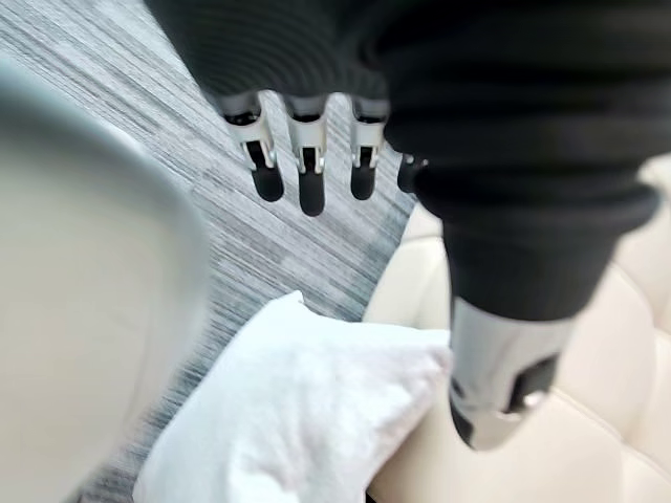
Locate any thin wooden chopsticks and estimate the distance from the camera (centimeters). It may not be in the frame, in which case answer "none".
none

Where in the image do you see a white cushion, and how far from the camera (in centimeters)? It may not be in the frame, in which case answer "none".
(304, 409), 30.6 centimeters

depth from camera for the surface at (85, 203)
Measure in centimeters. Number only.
17.3

